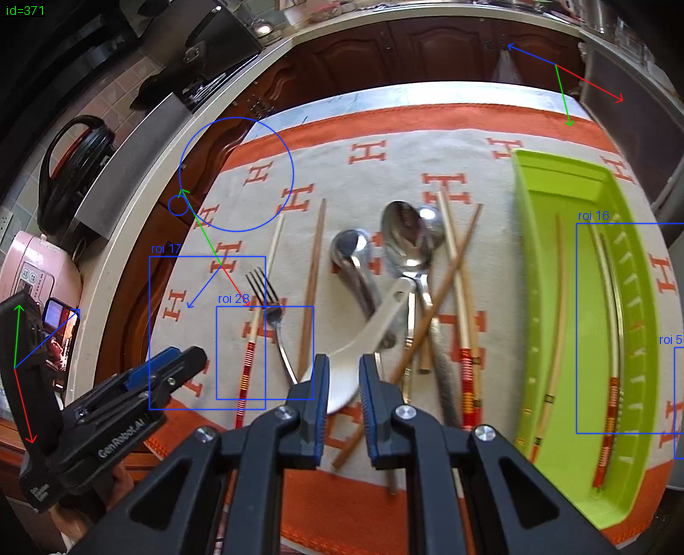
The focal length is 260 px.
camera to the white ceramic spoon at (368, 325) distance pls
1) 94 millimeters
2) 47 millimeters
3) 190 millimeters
3)
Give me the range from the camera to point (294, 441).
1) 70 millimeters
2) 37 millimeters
1)
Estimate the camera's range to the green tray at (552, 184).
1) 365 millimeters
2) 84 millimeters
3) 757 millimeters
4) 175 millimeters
4)
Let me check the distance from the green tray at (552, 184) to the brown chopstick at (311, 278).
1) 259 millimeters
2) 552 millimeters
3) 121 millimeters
1)
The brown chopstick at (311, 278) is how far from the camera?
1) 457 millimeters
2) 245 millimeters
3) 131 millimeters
2)
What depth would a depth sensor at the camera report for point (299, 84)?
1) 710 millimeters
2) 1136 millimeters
1)
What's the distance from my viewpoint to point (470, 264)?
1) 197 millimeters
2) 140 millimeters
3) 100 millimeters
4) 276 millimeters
1)
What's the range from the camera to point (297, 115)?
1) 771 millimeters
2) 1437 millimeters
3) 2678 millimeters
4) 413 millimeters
4)
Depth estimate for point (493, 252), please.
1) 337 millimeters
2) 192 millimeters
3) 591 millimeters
2)
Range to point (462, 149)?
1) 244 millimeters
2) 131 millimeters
1)
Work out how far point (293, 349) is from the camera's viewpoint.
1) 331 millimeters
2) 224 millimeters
2)
